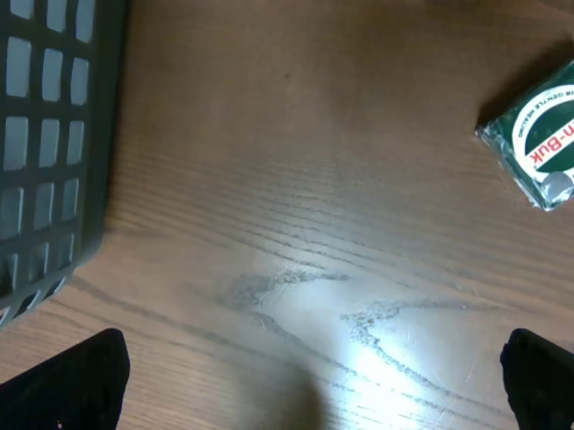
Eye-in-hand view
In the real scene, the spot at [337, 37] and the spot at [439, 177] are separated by 11 cm, point to point.
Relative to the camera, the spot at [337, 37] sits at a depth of 25 cm.
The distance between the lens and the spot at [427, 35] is 24 cm.
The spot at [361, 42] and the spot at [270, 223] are 14 cm apart.
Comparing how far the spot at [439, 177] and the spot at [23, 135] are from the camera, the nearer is the spot at [23, 135].
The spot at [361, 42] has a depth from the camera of 25 cm.
